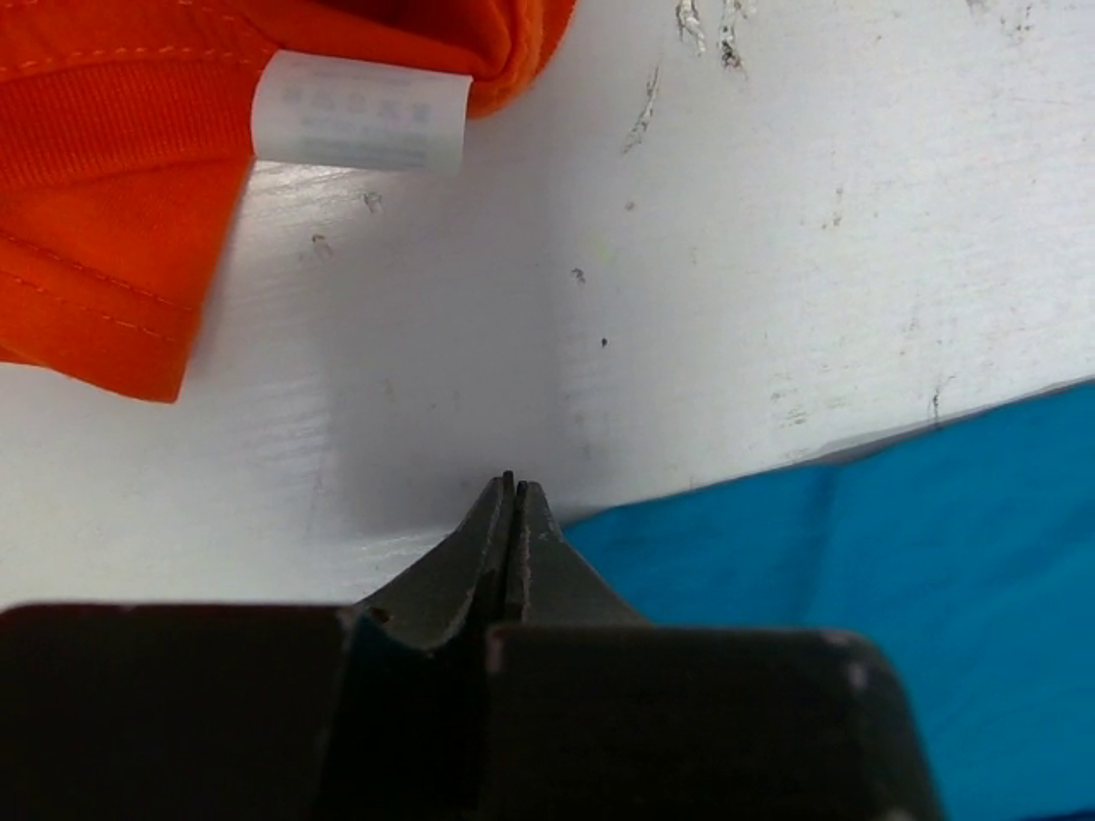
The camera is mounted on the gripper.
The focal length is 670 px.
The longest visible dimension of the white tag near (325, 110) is 1.0 inches.
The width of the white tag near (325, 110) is 0.5 inches.
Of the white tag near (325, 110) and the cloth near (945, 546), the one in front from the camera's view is the white tag.
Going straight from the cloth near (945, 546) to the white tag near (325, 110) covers 7.2 inches.
